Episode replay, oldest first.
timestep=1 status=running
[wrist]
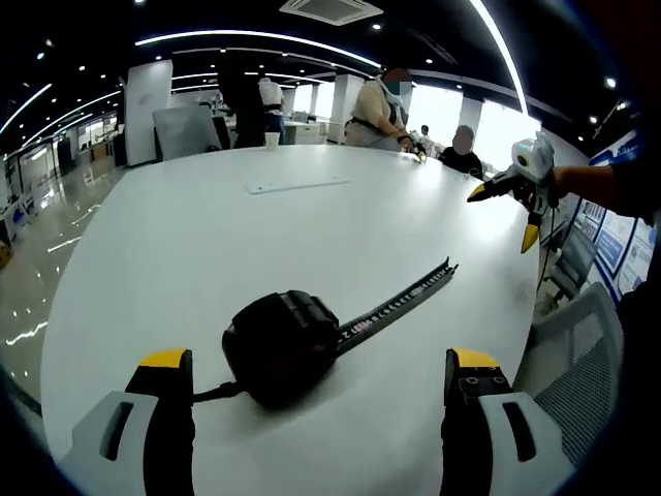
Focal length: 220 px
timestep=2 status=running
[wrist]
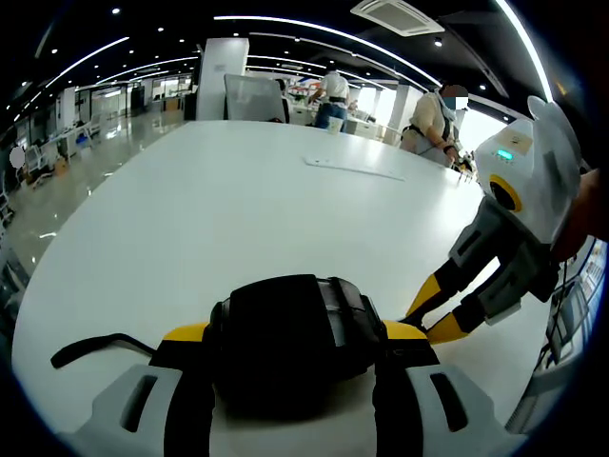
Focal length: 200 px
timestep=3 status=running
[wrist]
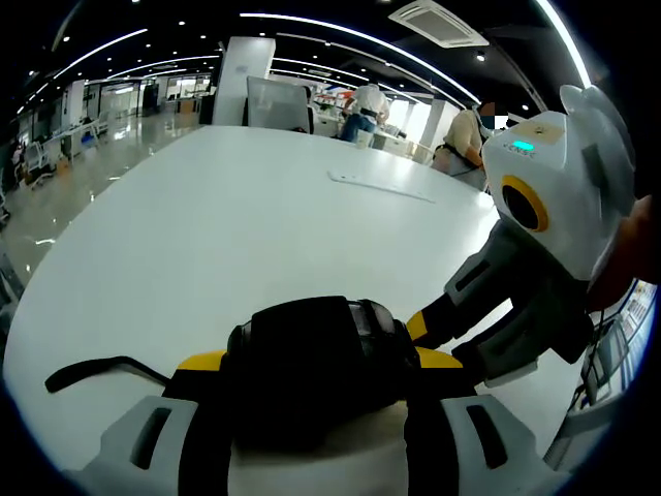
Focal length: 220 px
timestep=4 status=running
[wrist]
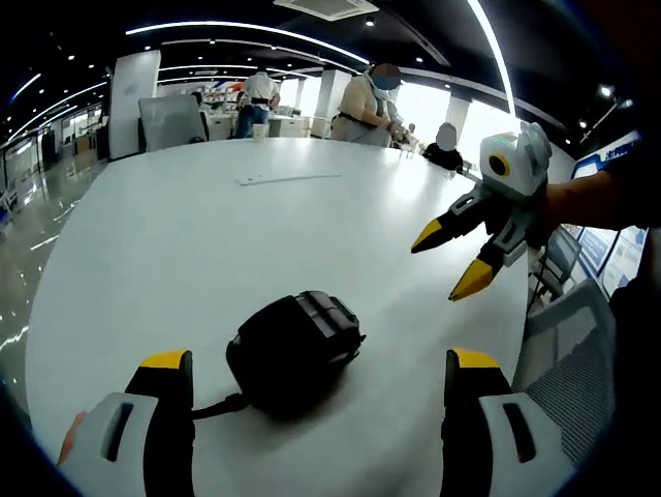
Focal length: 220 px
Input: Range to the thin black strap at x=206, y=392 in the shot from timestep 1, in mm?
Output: 143 millimetres
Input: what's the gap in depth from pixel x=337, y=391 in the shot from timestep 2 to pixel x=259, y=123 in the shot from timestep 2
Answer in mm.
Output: 773 millimetres
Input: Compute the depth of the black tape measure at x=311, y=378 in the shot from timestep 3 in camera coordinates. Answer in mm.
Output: 61 millimetres
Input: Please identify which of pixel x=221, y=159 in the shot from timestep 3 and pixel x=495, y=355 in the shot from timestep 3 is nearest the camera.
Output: pixel x=495, y=355 in the shot from timestep 3
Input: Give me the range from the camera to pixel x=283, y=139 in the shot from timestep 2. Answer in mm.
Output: 643 millimetres
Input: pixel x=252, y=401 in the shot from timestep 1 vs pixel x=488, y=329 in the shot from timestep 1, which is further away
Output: pixel x=488, y=329 in the shot from timestep 1
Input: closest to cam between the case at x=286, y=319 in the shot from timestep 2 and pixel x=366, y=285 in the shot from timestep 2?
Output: the case at x=286, y=319 in the shot from timestep 2
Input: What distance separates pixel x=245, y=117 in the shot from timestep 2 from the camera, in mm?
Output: 945 millimetres
